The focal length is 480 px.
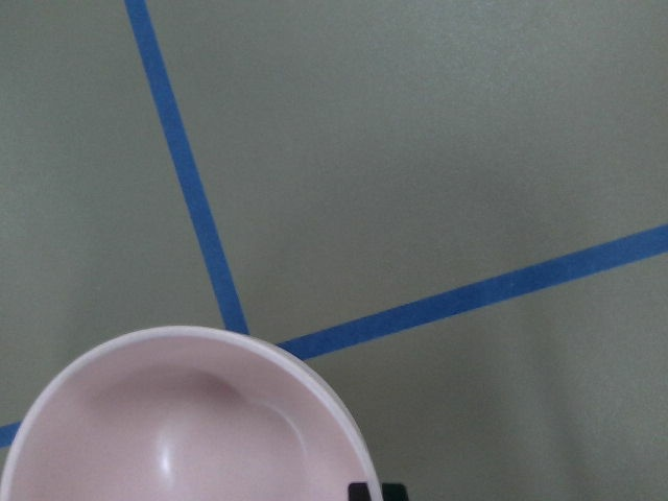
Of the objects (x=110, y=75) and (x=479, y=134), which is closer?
(x=479, y=134)

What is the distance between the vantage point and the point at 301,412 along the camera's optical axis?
186 millimetres

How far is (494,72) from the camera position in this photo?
0.645 feet

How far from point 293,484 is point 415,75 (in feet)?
0.571

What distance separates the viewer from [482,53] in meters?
0.197

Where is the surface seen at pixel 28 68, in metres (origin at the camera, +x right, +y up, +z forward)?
(-0.153, 0.091, 0.241)

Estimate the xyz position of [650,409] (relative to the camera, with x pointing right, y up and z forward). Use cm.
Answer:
(12.0, -6.1, 18.2)

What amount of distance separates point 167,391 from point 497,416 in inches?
5.12

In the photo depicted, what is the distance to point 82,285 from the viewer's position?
0.233 metres

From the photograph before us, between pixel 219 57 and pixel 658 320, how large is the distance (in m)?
0.213

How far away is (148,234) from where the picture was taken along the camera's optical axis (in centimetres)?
22.7

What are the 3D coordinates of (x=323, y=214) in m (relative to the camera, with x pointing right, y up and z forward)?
(-0.005, 0.015, 0.210)

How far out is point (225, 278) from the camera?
21.9 cm

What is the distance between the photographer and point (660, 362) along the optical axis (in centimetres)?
18.2

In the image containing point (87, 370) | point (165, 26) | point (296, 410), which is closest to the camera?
point (87, 370)

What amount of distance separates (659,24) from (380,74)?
108mm

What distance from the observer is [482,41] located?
197 mm

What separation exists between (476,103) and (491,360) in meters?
0.105

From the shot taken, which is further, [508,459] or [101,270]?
[101,270]

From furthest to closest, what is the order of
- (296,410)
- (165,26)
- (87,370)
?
(165,26) → (296,410) → (87,370)

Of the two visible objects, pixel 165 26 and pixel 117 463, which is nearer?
pixel 117 463

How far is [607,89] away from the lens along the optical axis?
188 mm

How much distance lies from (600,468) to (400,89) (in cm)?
17.1
